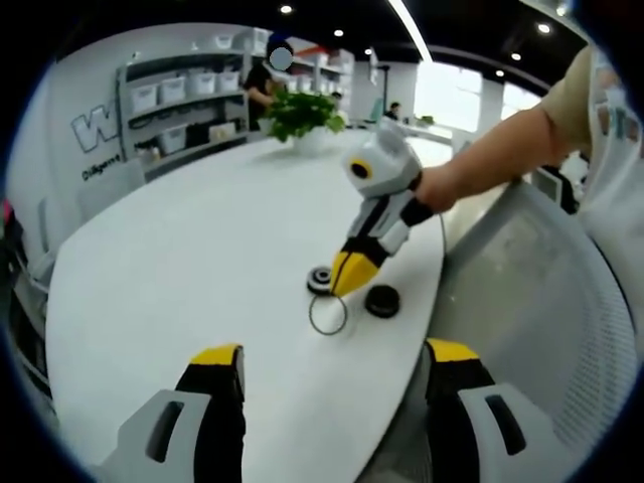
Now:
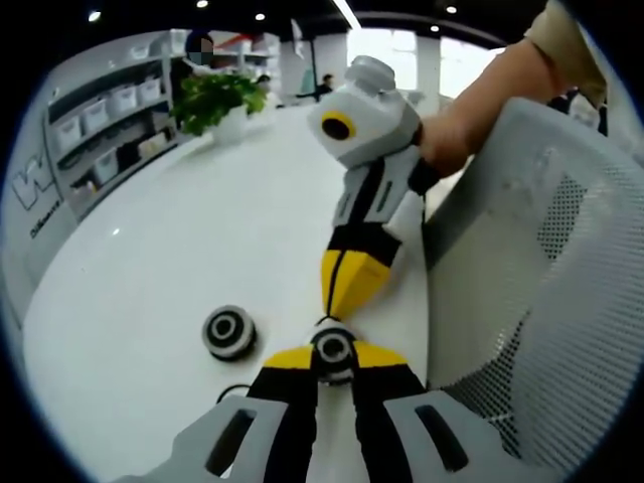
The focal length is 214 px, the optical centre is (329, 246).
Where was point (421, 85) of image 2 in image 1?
[480, 127]
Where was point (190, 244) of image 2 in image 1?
[288, 227]
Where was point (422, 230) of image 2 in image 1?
[443, 256]
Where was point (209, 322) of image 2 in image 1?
[313, 272]
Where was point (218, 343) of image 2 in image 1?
[319, 283]
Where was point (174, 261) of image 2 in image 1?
[275, 235]
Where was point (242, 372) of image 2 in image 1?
[325, 303]
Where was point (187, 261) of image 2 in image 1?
[287, 237]
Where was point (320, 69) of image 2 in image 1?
[390, 97]
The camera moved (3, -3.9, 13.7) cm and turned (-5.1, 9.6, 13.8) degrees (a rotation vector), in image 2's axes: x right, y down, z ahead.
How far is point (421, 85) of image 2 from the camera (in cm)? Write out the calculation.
In image 1: (480, 127)
Lens distortion: too large to triangulate
Depth by eye: about 340.1 cm
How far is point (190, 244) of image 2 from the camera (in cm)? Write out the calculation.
In image 1: (288, 227)
Lens distortion: too large to triangulate
Depth by eye: about 23.8 cm
